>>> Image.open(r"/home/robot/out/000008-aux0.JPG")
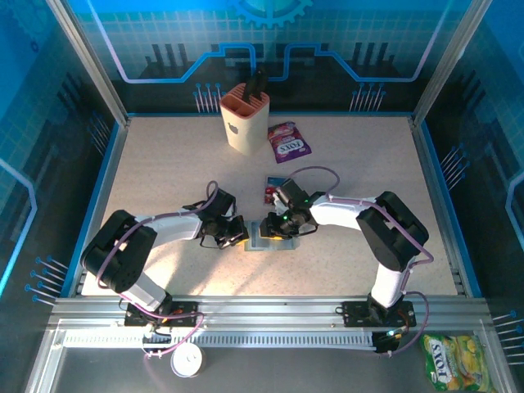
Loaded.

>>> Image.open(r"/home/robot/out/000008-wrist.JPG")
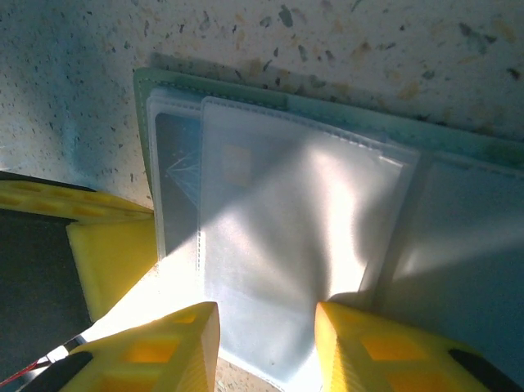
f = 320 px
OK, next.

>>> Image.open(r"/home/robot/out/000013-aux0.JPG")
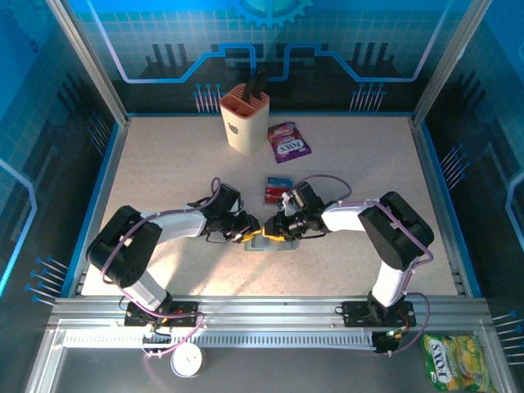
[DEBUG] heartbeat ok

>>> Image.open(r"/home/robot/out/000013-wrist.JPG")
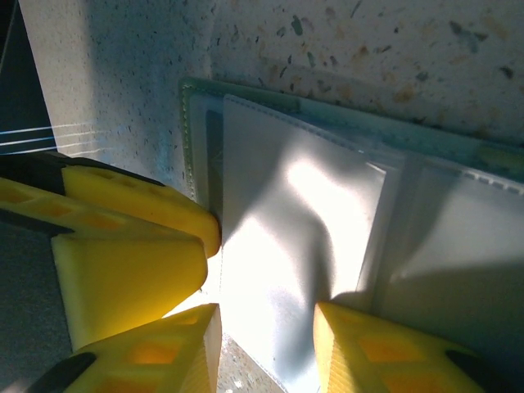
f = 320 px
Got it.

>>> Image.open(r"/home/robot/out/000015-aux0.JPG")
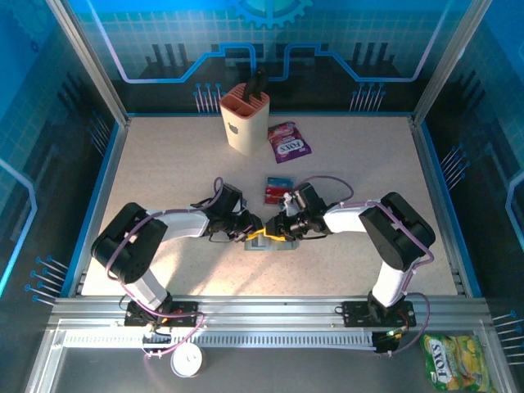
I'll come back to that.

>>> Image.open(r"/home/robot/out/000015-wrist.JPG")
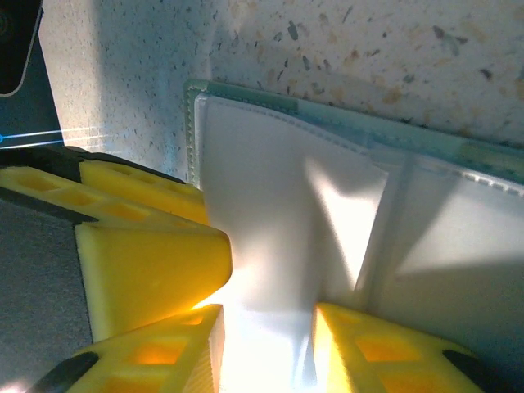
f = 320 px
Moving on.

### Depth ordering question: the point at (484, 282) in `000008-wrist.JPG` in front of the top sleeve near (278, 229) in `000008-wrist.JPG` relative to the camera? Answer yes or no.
Yes

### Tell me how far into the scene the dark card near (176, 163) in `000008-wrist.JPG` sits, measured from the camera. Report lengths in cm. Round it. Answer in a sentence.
I'd estimate 10 cm.

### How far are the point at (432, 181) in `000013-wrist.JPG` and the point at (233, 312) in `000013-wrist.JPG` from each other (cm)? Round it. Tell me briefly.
Close to 10 cm.

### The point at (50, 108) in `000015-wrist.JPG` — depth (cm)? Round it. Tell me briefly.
Approximately 54 cm.

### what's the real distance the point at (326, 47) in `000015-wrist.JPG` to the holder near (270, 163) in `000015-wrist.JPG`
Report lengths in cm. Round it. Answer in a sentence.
They're about 3 cm apart.

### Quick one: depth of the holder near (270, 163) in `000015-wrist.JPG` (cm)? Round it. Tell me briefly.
10 cm or so.

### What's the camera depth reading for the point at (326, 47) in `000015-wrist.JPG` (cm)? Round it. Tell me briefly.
Maybe 8 cm.

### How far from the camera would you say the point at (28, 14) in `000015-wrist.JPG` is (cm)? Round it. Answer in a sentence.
It's roughly 11 cm from the lens.

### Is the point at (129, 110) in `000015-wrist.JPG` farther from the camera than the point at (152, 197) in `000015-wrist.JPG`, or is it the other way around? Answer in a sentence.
The more distant is the point at (129, 110) in `000015-wrist.JPG`.

